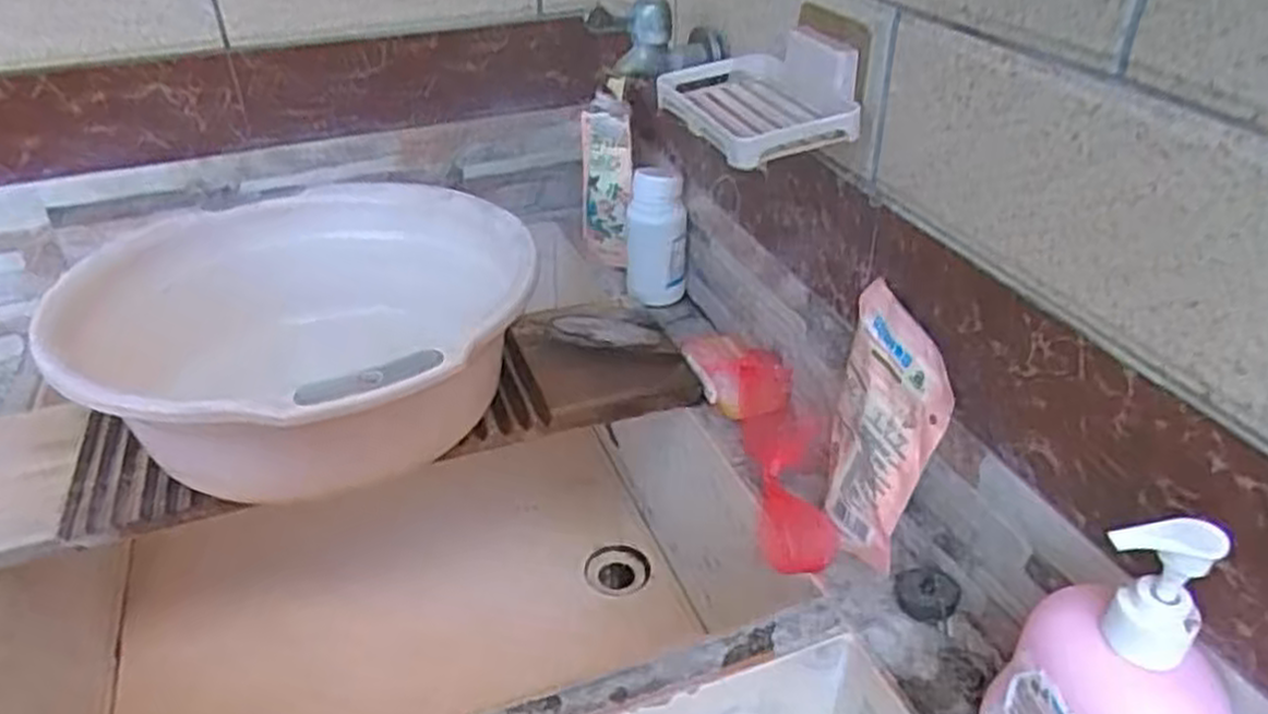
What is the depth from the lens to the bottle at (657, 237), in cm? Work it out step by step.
Edges: (657, 167), (657, 307)
Real size across the view ≈ 12.7 cm
Size in pixels = 307 − 167 = 140 px
Focal length ≈ 860 px
Depth = focal length × real size / size in pixels = 860 × 12.7 / 140 = 78.0 cm
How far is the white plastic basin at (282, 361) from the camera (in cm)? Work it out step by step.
Edges: (31, 355), (537, 251)
Real size across the view ≈ 37.7 cm
Size in pixels = √((537 − 31)² + (355 − 251)²) = 517 px
Depth = focal length × real size / size in pixels = 860 × 37.7 / 517 = 62.7 cm
